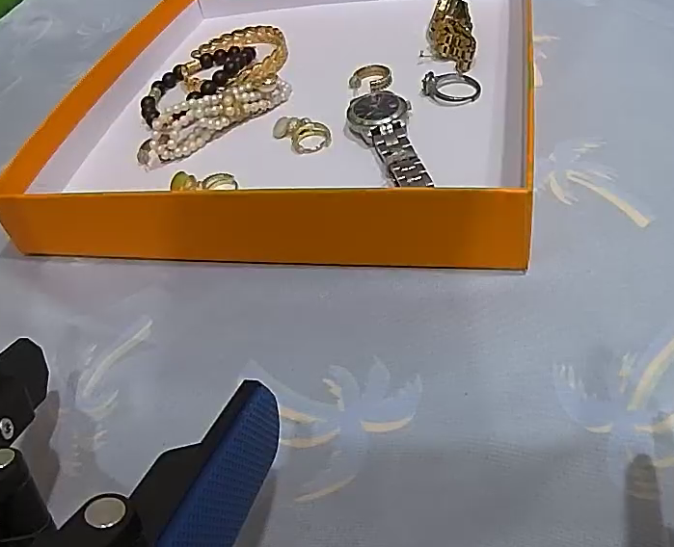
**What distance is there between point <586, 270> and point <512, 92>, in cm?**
~10.0 centimeters

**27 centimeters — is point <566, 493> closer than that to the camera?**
yes

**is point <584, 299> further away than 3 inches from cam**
yes

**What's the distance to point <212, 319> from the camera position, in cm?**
Somewhere near 18.7 centimeters.

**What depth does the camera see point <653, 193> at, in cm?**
About 18.1 centimeters.

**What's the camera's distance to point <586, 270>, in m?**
It's 0.167 meters away.

